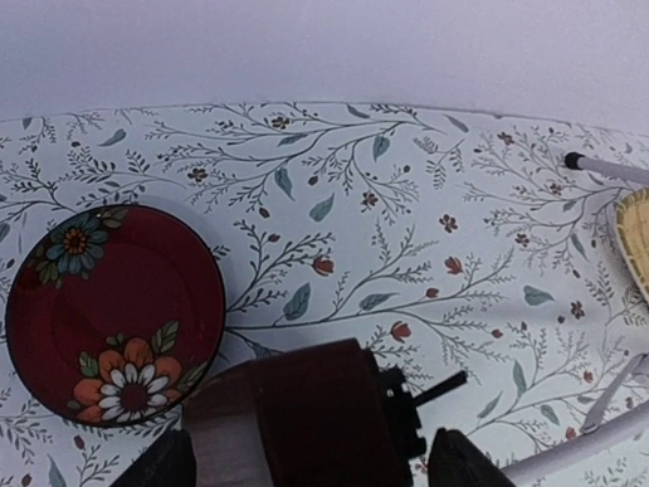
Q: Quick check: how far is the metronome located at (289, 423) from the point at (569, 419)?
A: 11.9 inches
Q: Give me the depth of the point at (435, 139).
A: 15.8 inches
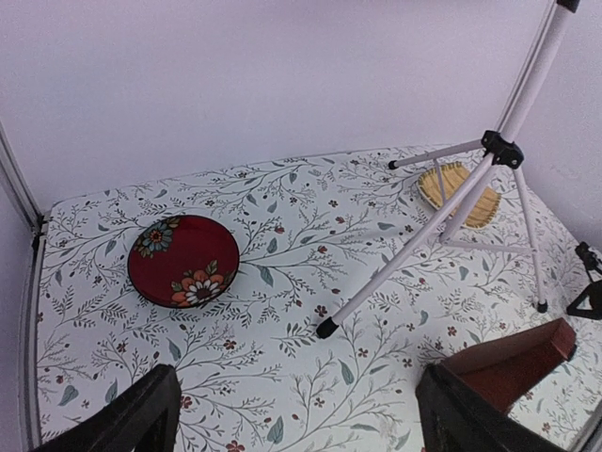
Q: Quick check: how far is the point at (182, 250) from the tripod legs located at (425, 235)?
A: 13.0 inches
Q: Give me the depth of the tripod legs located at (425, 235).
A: 14.1 inches
